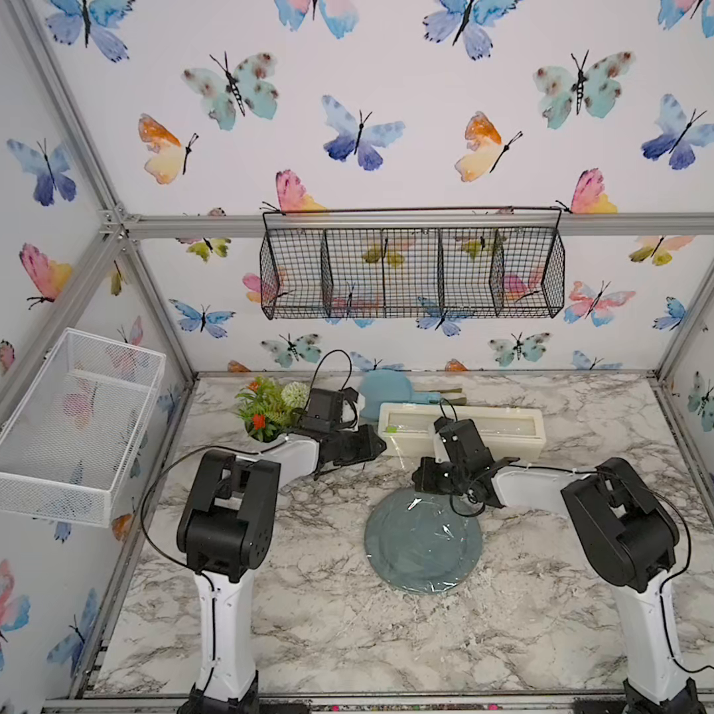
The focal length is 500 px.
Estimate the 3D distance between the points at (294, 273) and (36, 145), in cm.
44.2
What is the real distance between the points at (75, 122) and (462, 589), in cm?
100.8
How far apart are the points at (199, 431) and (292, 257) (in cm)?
44.8
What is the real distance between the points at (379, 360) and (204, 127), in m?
0.602
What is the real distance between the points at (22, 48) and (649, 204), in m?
1.045
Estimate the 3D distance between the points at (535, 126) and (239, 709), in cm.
98.9
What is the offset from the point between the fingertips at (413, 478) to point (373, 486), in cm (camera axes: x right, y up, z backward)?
-8.2, -1.7, -0.7
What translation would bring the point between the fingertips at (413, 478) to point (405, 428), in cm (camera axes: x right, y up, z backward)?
-1.6, 10.1, -0.9
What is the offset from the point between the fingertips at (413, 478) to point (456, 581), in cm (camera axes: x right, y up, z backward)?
7.4, -17.0, 13.2
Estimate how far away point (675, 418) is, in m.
1.211
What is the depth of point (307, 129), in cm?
84.7
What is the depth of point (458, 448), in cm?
84.2
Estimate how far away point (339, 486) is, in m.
1.033
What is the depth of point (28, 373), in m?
0.685
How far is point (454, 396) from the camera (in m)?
1.184
